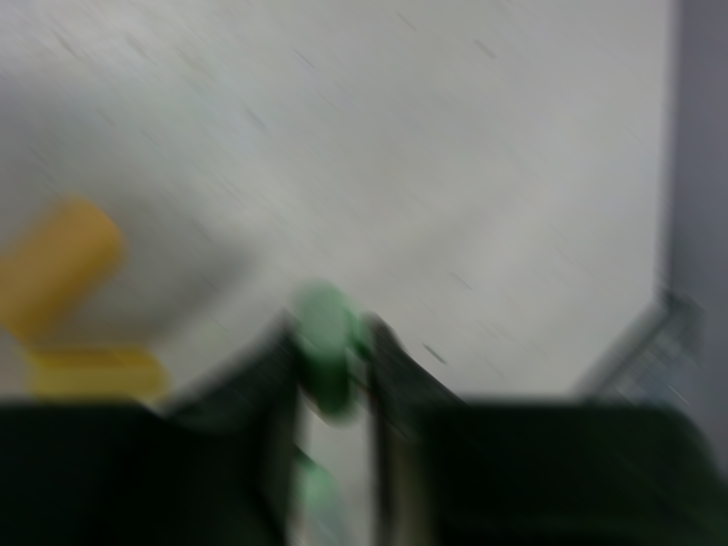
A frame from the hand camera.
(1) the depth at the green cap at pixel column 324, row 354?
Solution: The camera is 11.8 centimeters from the green cap at pixel column 324, row 354.
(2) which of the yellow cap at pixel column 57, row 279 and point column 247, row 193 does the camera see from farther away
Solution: It's point column 247, row 193.
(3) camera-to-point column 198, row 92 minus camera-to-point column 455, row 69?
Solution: Depth difference is -6.0 centimeters.
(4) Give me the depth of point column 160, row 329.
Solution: Its depth is about 16.9 centimeters.
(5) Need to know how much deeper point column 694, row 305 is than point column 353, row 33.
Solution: Looks like 30.1 centimeters.
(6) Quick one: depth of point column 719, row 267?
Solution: Approximately 43.7 centimeters.
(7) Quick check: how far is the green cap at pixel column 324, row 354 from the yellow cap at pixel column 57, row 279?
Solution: Around 8.1 centimeters, point to point.
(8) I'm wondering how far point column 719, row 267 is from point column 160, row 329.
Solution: Somewhere around 51.1 centimeters.
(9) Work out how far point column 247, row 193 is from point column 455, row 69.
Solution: About 11.9 centimeters, straight-line.
